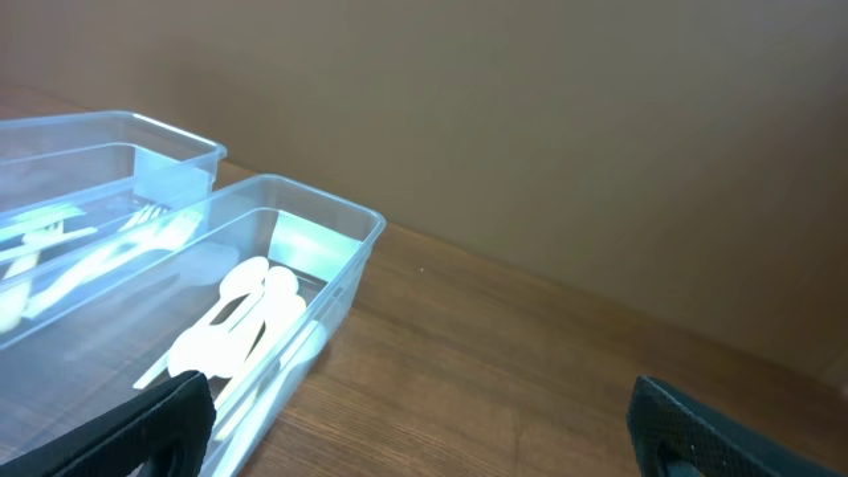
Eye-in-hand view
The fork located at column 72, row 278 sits 37 cm from the gripper's fingertips.
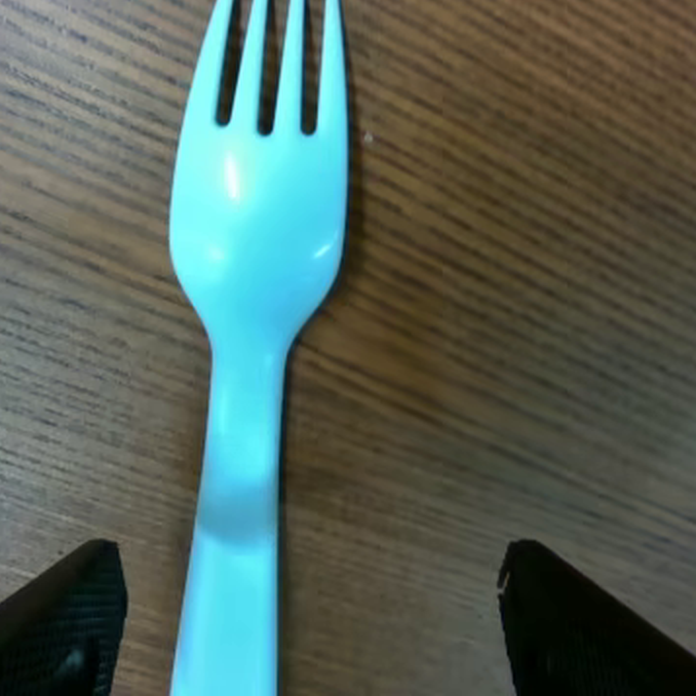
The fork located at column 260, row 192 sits 6 cm from the gripper's fingertips.
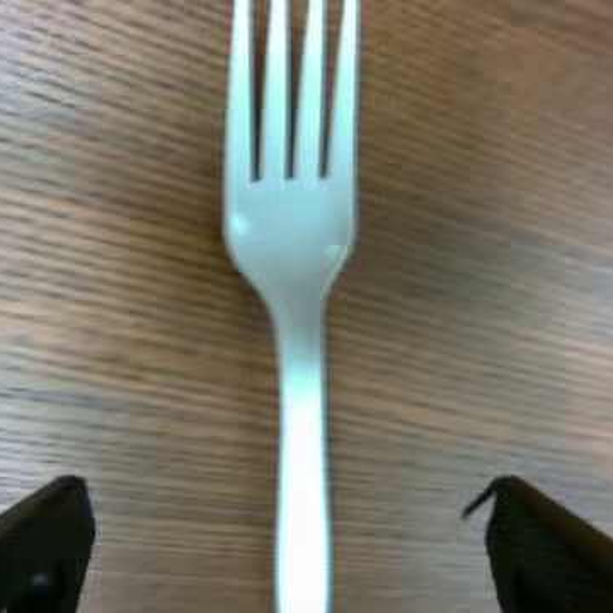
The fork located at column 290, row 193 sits 6 cm from the gripper's fingertips.
